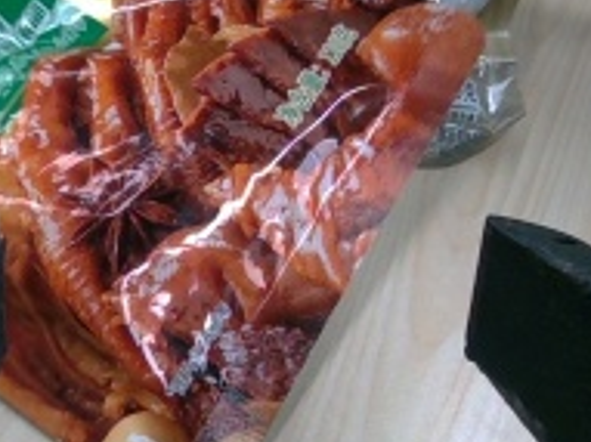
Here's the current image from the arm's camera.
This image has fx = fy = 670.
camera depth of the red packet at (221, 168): 17.3 centimetres
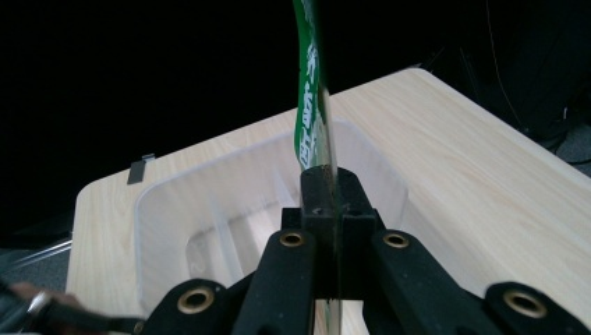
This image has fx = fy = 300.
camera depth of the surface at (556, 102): 108.9 centimetres
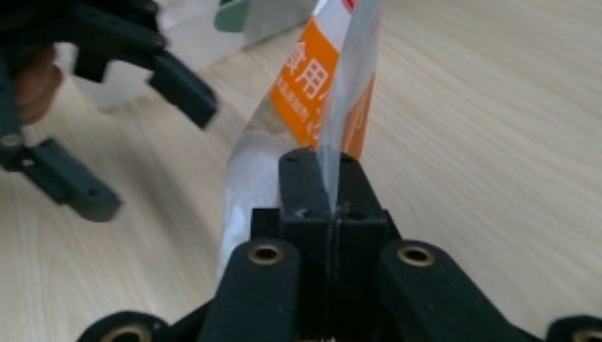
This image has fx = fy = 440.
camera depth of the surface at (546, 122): 29.2 centimetres
